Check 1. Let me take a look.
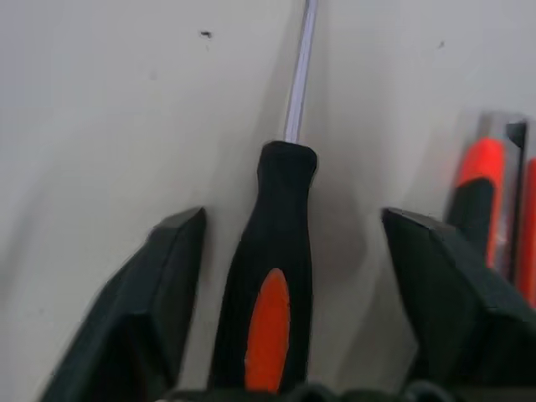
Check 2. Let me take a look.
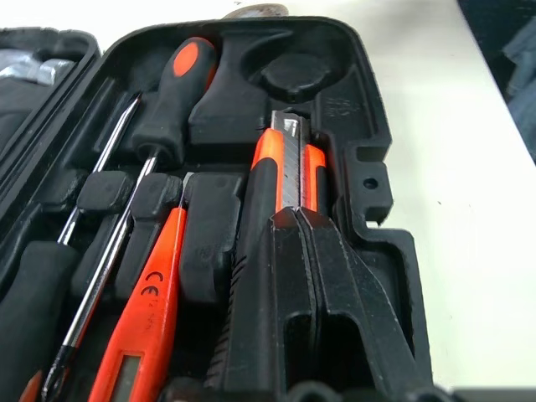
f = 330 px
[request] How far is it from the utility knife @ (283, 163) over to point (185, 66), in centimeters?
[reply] The utility knife @ (283, 163) and point (185, 66) sit about 8.3 centimetres from each other.
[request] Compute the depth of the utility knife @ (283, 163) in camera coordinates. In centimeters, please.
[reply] The camera depth at the utility knife @ (283, 163) is 12.3 centimetres.
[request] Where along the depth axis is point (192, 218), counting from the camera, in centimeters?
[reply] Measured from the camera, point (192, 218) is 11.5 centimetres away.
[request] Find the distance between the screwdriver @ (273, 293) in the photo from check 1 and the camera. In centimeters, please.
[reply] The photo places the screwdriver @ (273, 293) in the photo from check 1 at a depth of 8.1 centimetres.
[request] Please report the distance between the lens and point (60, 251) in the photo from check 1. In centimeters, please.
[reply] Point (60, 251) in the photo from check 1 sits 10.0 centimetres from the camera.
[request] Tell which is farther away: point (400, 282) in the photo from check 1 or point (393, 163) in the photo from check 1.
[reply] Between point (400, 282) in the photo from check 1 and point (393, 163) in the photo from check 1, the more distant from the lens is point (393, 163) in the photo from check 1.
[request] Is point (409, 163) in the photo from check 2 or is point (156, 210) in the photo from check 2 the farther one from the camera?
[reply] Of point (409, 163) in the photo from check 2 and point (156, 210) in the photo from check 2, the more remote from the camera is point (409, 163) in the photo from check 2.
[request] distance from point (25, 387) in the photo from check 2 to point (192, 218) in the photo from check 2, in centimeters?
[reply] Measured in 3D, the distance from point (25, 387) in the photo from check 2 to point (192, 218) in the photo from check 2 is 6.6 centimetres.
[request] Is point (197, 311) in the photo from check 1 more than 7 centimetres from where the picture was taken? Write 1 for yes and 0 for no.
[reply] 1
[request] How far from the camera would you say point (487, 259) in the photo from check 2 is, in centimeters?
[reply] The depth of point (487, 259) in the photo from check 2 is 11.4 centimetres.
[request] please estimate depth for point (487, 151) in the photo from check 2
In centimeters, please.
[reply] From the lens, point (487, 151) in the photo from check 2 is about 14.4 centimetres away.
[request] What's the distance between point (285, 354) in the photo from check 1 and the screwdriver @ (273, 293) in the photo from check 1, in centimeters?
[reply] The segment joining point (285, 354) in the photo from check 1 and the screwdriver @ (273, 293) in the photo from check 1 has a length of 1.5 centimetres.
